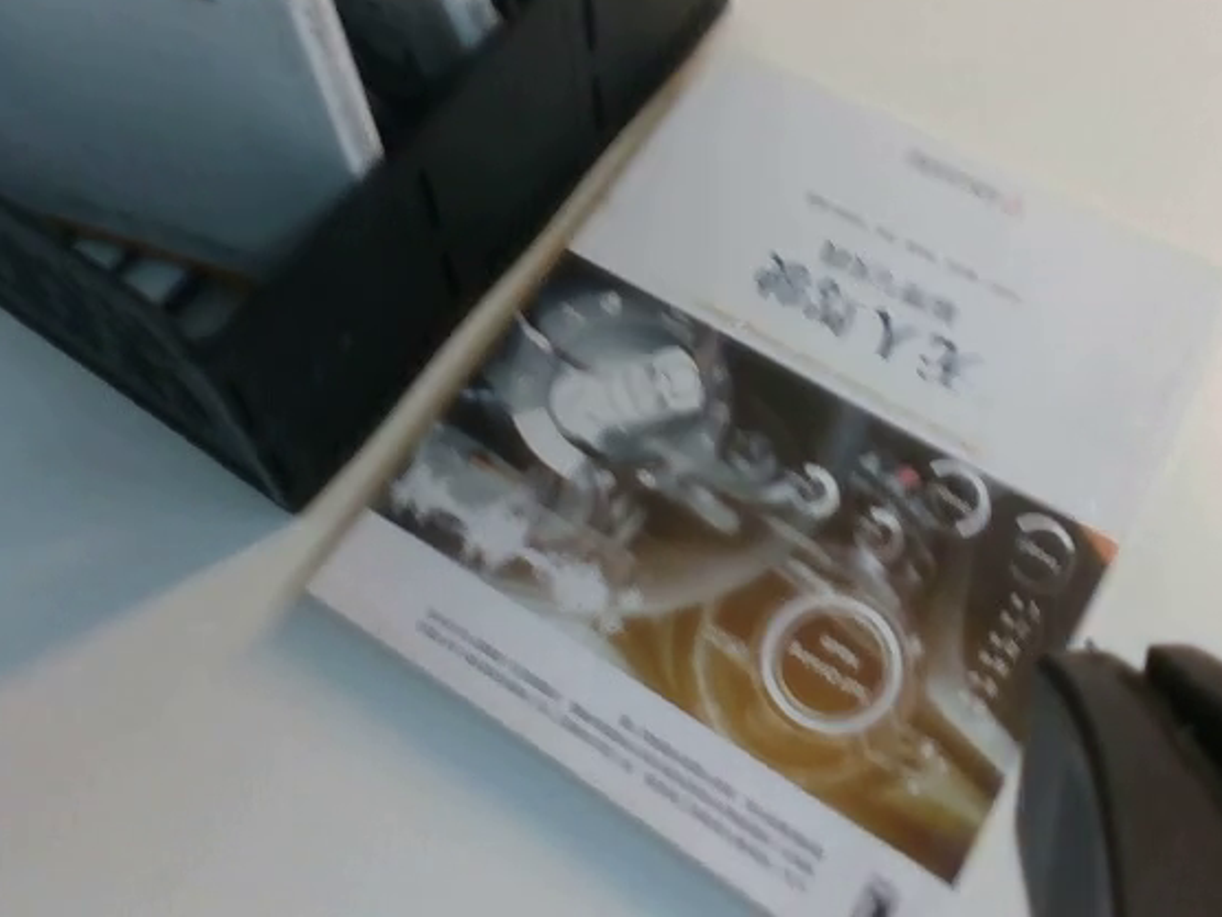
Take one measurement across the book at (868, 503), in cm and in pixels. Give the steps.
Physical size ≈ 18.6 cm
Endpoints: (545, 278), (1066, 641)
Size in the image = sqrt((1066 - 545)^2 + (641 - 278)^2) = 635 px
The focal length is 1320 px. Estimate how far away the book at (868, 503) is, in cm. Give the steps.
Distance = focal length * physical size / size in the image = 1320 * 18.6 / 635 = 38.7 cm
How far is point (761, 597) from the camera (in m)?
0.367
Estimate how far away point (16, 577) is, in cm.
40.1
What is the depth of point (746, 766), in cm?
34.8
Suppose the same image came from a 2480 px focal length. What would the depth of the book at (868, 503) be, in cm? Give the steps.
Distance = focal length * physical size / size in the image = 2480 * 18.6 / 635 = 72.6 cm
